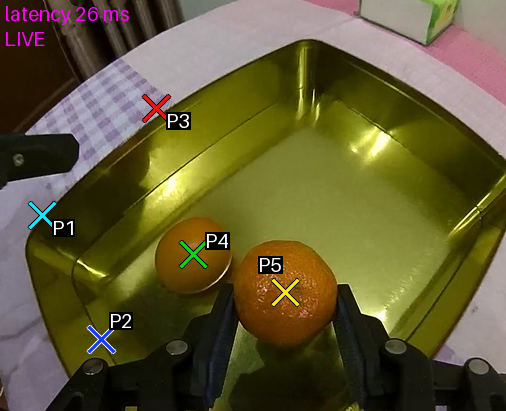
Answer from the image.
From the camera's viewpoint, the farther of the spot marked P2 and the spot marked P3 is the spot marked P3.
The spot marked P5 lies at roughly 3.7 inches from the camera.
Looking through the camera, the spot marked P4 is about 5.1 inches away.
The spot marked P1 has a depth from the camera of 7.9 inches.
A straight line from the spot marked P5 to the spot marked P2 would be 5.0 inches long.
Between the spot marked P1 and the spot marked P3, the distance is 5.4 inches.
